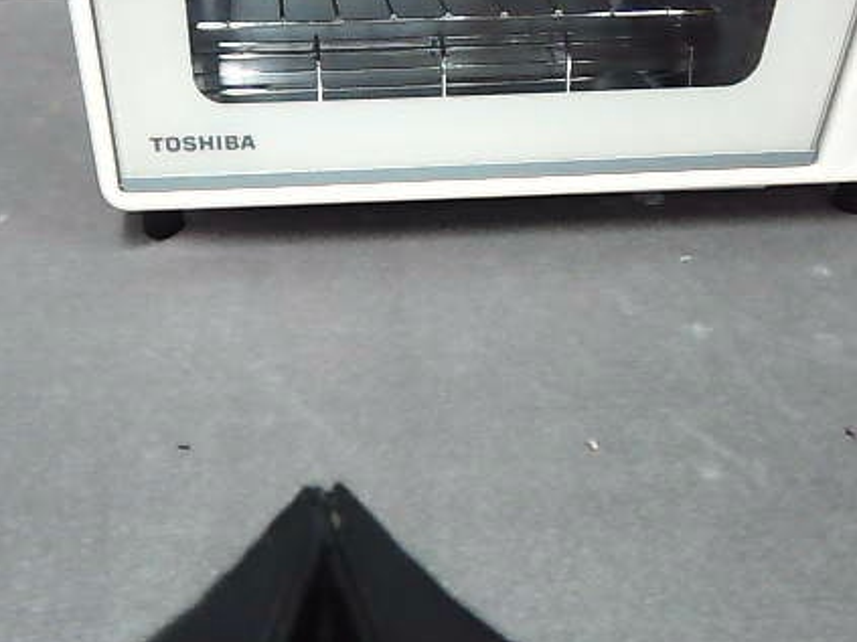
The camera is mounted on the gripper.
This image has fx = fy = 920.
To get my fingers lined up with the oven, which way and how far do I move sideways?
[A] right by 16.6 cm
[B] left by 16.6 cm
A
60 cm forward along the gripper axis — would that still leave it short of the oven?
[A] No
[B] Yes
A
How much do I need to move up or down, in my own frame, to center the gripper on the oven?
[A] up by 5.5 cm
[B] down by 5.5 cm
A
